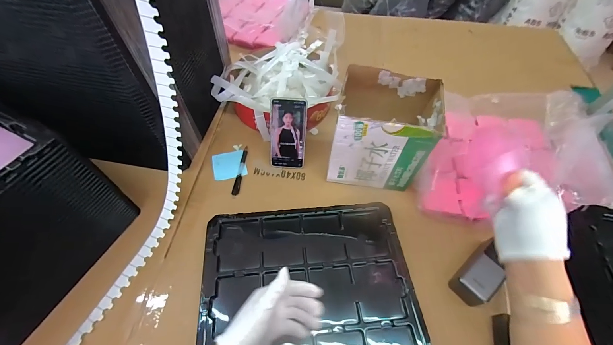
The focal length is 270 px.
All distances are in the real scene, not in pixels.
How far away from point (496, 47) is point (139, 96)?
1.144m

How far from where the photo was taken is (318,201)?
620 mm

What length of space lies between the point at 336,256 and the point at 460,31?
977 mm

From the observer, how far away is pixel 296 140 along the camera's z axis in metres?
0.613

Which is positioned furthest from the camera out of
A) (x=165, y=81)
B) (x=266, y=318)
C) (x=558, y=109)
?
(x=558, y=109)

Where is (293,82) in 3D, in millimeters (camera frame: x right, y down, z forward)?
(-34, -244, 738)

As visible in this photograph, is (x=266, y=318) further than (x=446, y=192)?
No

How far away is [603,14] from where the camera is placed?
5.458ft

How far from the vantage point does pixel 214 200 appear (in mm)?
591

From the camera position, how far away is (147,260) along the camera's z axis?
1.698 feet

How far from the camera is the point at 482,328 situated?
0.468m

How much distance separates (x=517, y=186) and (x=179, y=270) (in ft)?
1.805

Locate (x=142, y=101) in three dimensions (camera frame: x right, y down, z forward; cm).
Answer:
(-27.5, -12.0, 45.0)

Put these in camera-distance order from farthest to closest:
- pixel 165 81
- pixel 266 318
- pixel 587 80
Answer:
pixel 587 80 → pixel 165 81 → pixel 266 318

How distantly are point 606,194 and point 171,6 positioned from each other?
860mm

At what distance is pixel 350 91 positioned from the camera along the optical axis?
56.0 centimetres

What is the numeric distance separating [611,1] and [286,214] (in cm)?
234.2

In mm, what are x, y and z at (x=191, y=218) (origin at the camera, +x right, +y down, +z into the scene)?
(-240, 95, 564)

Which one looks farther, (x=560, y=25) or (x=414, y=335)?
(x=560, y=25)

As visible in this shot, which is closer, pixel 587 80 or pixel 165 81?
pixel 165 81

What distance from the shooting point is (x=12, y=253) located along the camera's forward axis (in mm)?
390

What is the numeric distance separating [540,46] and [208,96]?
105.9cm

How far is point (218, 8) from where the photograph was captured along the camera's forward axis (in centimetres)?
63.1
